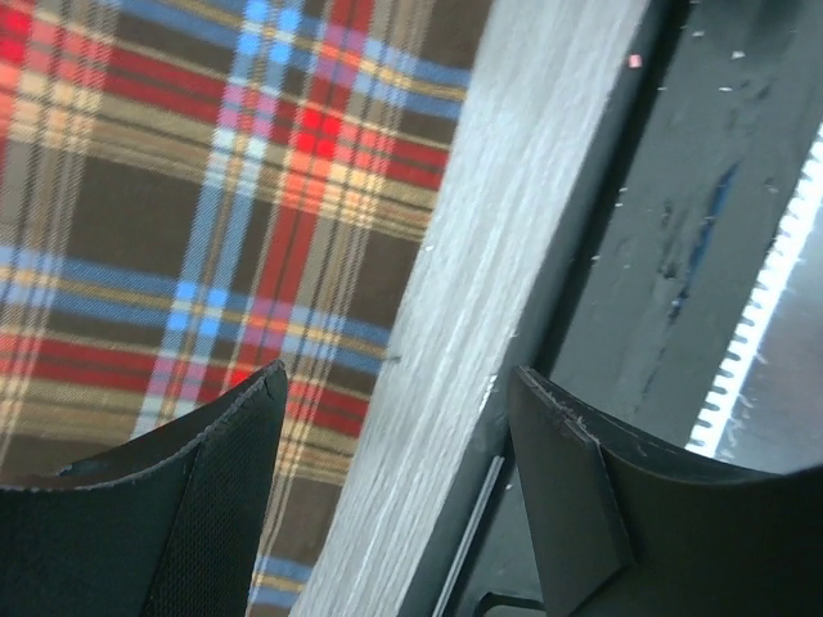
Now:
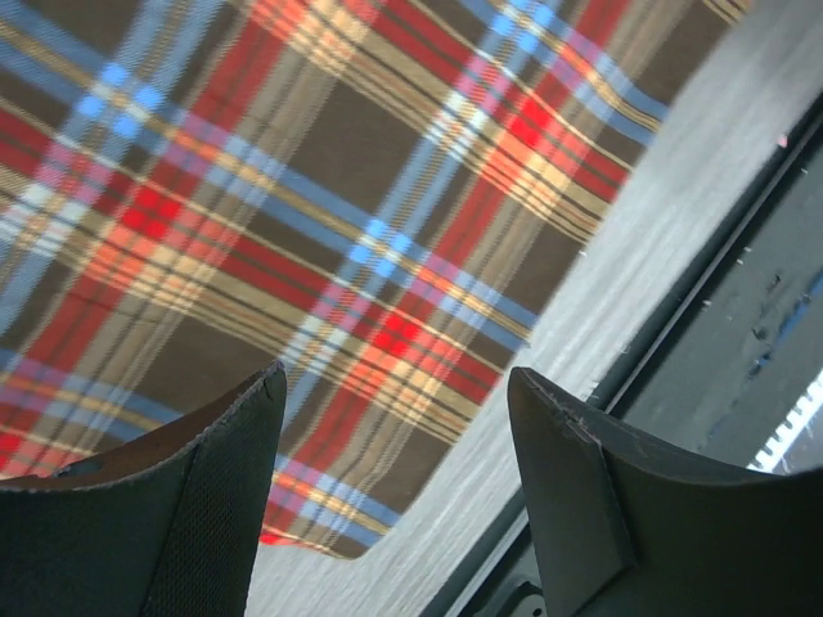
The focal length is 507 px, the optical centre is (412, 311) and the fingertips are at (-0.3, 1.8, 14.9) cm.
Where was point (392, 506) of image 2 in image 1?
[302, 560]
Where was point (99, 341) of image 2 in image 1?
out of view
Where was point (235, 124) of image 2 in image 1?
out of view
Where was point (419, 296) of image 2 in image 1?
[256, 345]
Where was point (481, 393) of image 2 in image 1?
[356, 425]
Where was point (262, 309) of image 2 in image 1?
[92, 405]
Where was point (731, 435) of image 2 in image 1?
[668, 386]
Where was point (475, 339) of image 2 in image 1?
[331, 372]
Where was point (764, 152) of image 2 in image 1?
[606, 82]
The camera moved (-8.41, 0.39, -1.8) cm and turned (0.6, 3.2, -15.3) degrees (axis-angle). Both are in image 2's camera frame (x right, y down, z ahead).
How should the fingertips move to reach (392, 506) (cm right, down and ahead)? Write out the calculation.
Same point in image 1: (302, 560)
Lens distortion: small
Without the rotation = (302, 560) rotated by (-0.6, -3.2, 15.3) degrees = (207, 528)
Parallax in x = 207 - 392 = -185 px
Pixels from centre = 207 - 412 = -205 px
Depth = (focal length × move right - pixels from centre × move ahead) / parallax = (507 × (-8.41) - (-205) × (-1.8)) / (-185) = (-4263.87 - 369) / (-185) = -4632.87 / (-185) = 25.0 cm
Right of the camera = (x - centre x) × depth / focal length = (392 - 412) × 25.0 / 507 = -1.0 cm
Down from the camera = (y - centre y) × depth / focal length = (506 - 311) × 25.0 / 507 = 9.6 cm
From the fingertips = (right, down, depth) - fingertips = (-1.0, 9.6, 25.0) - (-0.3, 1.8, 14.9) = (-0.7, 7.8, 10.1) cm
Would closing now pinch that exact spot? no
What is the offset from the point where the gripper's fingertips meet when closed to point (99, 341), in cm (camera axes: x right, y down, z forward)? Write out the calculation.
Same point in image 1: out of view, so can't triangulate
Depth by eye ≈ 19.9 cm
Right of the camera ≈ -12.5 cm
Down from the camera ≈ 1.2 cm
From the fingertips = (right, down, depth) - fingertips = (-12.5, 1.2, 19.9) - (-0.3, 1.8, 14.9) = (-12.2, -0.6, 5.0) cm
Would closing now pinch that exact spot? no
